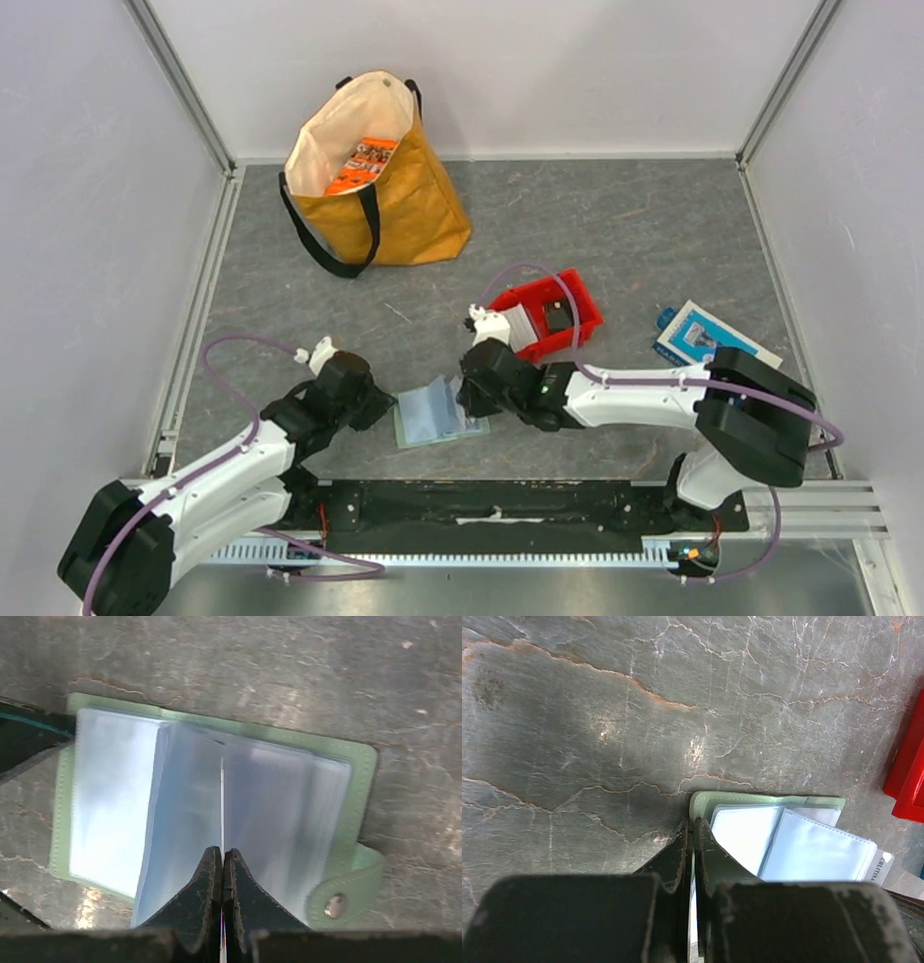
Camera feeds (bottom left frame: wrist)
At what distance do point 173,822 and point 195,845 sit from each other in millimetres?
15

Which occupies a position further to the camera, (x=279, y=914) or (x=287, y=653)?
(x=287, y=653)

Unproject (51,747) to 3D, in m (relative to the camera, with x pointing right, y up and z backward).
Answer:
(-0.092, 0.022, -0.204)

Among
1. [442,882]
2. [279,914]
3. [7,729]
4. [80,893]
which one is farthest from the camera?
[80,893]

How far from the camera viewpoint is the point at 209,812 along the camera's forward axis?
7.45 inches

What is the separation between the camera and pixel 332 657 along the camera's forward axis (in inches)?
6.51

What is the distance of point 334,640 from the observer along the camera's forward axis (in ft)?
0.539

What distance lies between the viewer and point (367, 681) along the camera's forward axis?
0.161m

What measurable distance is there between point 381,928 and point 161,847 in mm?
108

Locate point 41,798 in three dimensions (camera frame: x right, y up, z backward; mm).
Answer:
(-115, -6, -238)

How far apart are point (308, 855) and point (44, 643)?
0.595ft

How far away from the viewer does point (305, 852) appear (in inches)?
6.91

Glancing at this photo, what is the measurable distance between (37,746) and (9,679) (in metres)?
0.066

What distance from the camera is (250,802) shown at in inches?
7.15

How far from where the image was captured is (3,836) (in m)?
0.255

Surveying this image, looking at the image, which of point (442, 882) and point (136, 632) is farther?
point (136, 632)

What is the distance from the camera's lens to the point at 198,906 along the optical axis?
0.296 feet

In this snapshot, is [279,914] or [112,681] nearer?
[279,914]

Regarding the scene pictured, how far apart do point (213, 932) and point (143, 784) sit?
5.24 inches

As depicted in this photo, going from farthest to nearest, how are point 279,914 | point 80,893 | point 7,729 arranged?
point 80,893
point 7,729
point 279,914

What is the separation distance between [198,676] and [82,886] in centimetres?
14.1

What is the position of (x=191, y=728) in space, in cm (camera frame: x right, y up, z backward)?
(-1.9, 2.9, -19.2)

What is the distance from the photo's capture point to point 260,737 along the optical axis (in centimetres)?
18.1
